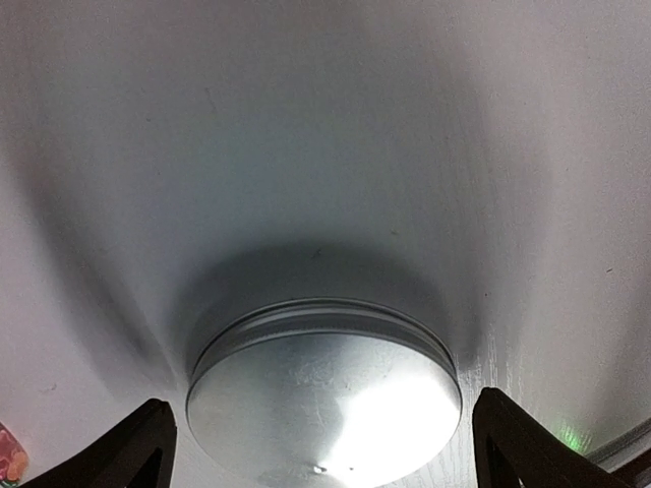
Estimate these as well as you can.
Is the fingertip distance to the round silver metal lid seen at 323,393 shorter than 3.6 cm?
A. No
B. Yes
B
